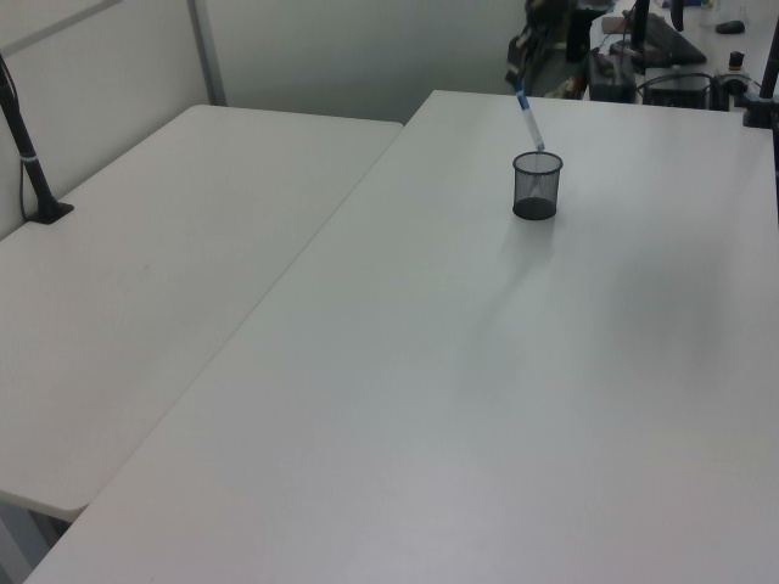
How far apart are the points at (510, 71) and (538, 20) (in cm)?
11.3
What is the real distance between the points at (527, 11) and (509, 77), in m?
0.12
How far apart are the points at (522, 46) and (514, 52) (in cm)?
2.6
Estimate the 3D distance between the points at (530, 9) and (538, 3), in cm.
2.0
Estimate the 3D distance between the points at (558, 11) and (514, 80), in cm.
15.2
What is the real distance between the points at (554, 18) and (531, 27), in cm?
3.9
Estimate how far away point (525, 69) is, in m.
1.28
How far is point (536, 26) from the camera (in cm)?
117.4
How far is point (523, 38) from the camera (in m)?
1.19
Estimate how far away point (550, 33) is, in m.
1.22
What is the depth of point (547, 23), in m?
1.17
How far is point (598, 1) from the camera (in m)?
1.00
